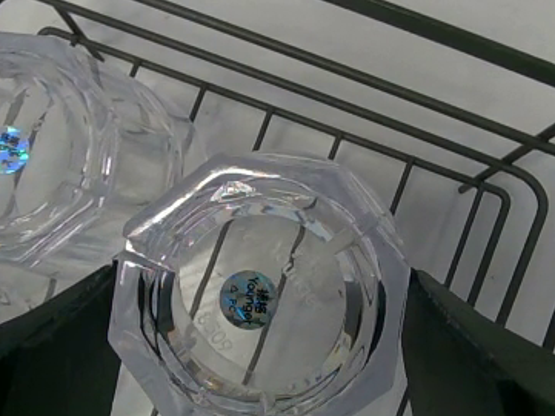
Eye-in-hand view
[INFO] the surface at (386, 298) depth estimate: 12.9 cm
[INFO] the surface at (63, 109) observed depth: 16.4 cm
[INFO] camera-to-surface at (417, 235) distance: 26.0 cm
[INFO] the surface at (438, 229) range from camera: 25.9 cm
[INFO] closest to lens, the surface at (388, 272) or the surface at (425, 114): the surface at (388, 272)
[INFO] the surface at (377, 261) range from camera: 12.8 cm
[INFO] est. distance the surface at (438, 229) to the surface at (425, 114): 5.1 cm
